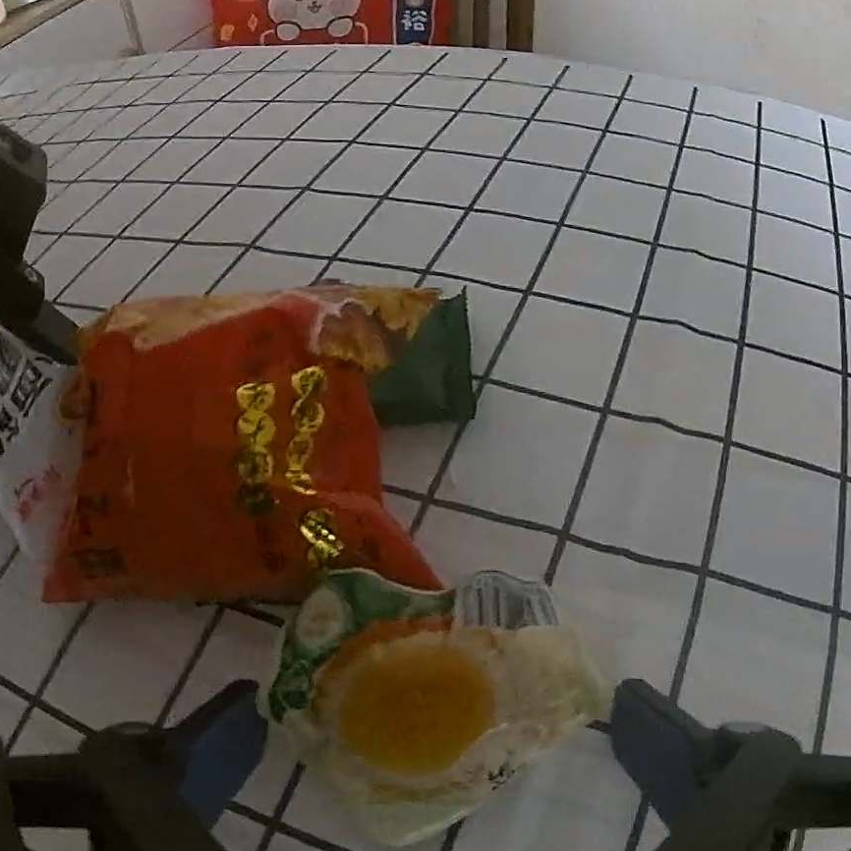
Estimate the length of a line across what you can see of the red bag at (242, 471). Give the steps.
Physical size ≈ 6.7 cm
Opposite edges: (242, 294), (242, 598)
Size in the image = 598 − 294 = 304 px
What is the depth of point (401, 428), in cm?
20.9
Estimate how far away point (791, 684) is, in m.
0.159
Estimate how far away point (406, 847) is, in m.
0.145
